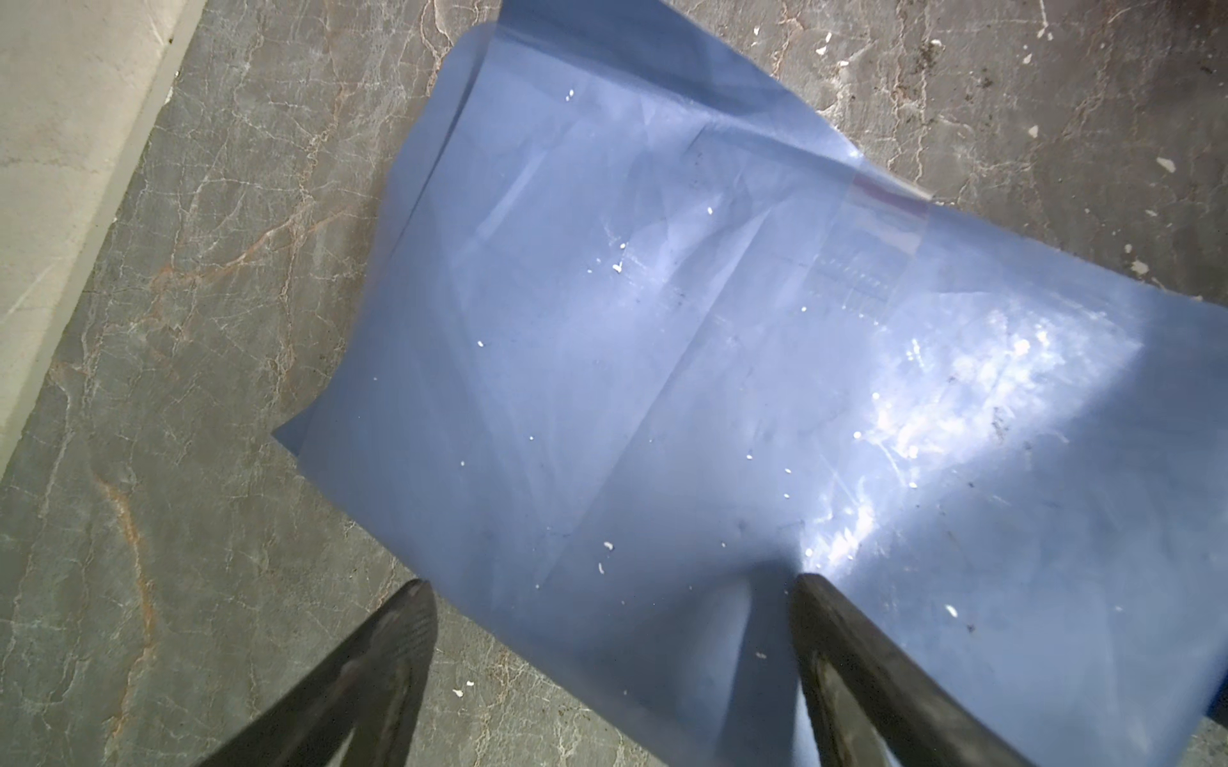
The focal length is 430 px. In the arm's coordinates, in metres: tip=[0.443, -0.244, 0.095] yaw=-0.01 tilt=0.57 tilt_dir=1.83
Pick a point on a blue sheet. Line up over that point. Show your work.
Blue sheet: at (701, 371)
Where the gripper would land: (647, 514)
Offset right in the image ≈ 0.019 m
Offset up in the image ≈ 0.050 m
Image right, in the arm's axes = (cos(yaw), sin(yaw)) = (cos(-0.01), sin(-0.01)) = (1.000, -0.010)
Image up, in the arm's axes = (-sin(yaw), cos(yaw)) = (0.010, 1.000)
Move = offset right * image right + offset up * image up = 0.019 * (1.000, -0.010) + 0.050 * (0.010, 1.000) = (0.019, 0.050) m
Target = tip + move = (0.443, -0.244) + (0.019, 0.050) = (0.462, -0.194) m
Length of the move = sqrt(0.019^2 + 0.050^2) = 0.053 m
Lined up before the move (within 0.02 m)? 0.053 >= 0.02, so no
